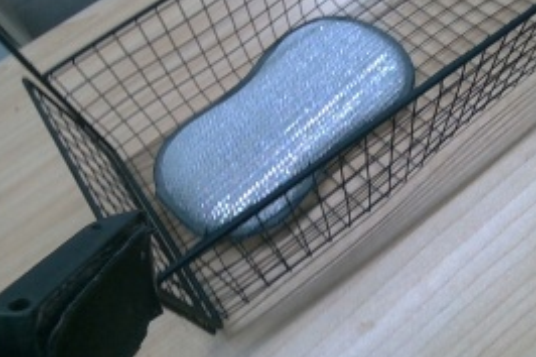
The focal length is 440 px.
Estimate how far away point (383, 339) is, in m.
0.206
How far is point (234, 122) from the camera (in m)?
0.255
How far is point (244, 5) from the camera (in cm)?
32.9
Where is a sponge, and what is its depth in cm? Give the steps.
Pixel: (287, 126)
Edges: (182, 219), (379, 31)
Size in the image = sqrt((379 - 182)^2 + (219 - 31)^2) = 272 px
True size ≈ 16.7 cm
Distance = focal length * true size / size in the image = 440 * 16.7 / 272 = 27.0 cm
